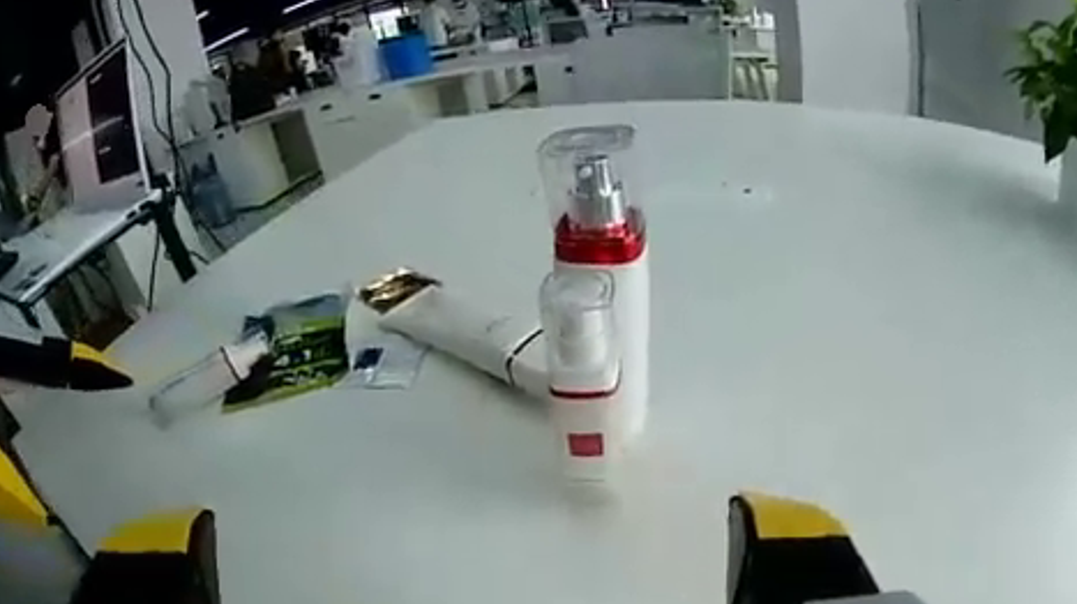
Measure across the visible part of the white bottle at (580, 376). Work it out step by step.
Physical size ~ 2.9 cm
Edges: (549, 379), (622, 372)
Size in pixels = sqrt((622 - 549)**2 + (379 - 372)**2) = 73 px
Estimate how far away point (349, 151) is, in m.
2.955
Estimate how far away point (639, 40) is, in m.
1.087
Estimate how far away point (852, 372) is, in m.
0.243
